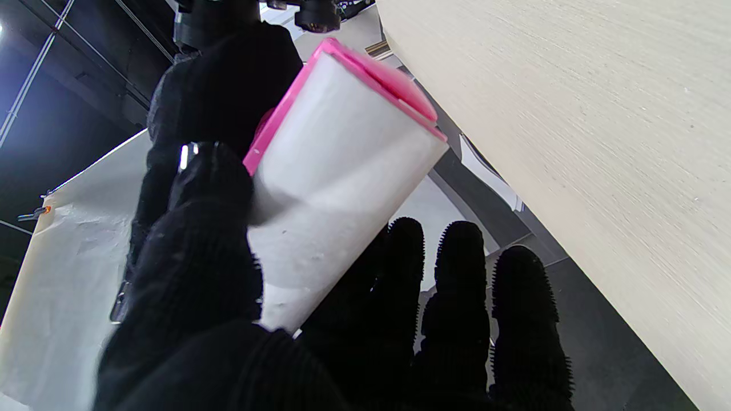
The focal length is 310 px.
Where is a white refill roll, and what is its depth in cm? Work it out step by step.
Position in the image: (351, 154)
Opposite edges: (260, 163), (368, 243)
Apparent size = √((368 - 260)² + (243 - 163)²) = 134 px
True size ≈ 4.2 cm
Depth = focal length × true size / apparent size = 310 × 4.2 / 134 = 9.7 cm
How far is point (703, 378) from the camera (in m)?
0.287
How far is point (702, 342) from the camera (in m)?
0.270
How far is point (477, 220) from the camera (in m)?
0.600
